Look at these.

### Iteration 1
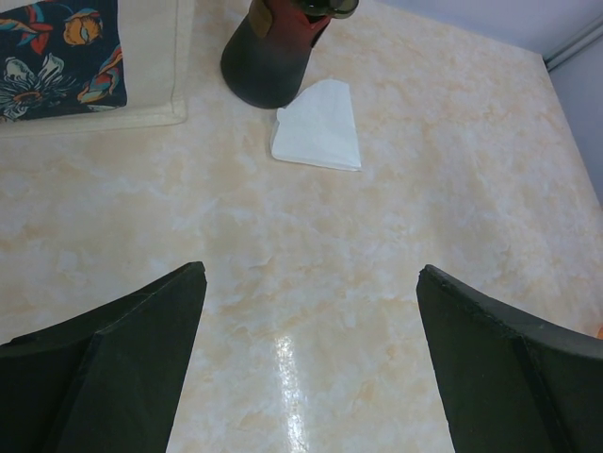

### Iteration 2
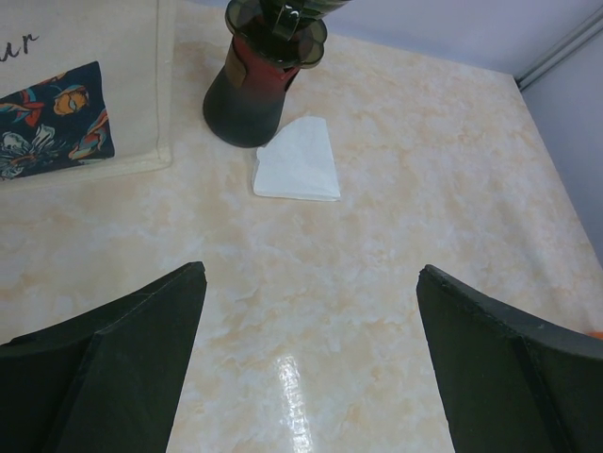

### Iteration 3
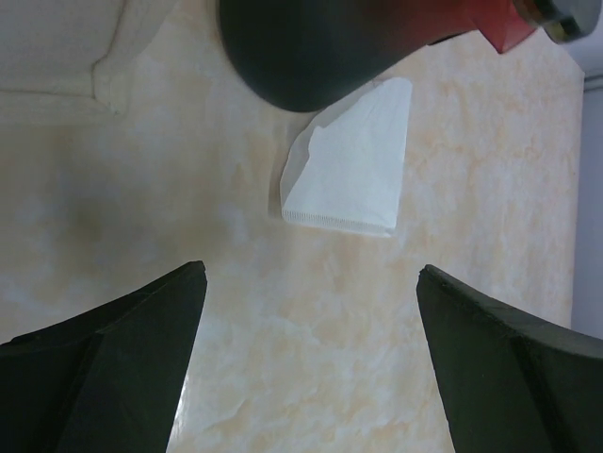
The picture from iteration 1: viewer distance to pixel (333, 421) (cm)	32.9
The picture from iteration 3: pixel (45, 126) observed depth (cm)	14.0
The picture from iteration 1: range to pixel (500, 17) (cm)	64.9
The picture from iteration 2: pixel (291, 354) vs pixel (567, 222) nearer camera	pixel (291, 354)
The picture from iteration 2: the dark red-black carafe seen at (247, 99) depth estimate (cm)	37.0
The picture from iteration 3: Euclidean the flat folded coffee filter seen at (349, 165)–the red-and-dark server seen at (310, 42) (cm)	9.0
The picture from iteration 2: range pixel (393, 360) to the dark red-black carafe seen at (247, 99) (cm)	31.9
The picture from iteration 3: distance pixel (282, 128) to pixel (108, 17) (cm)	12.6
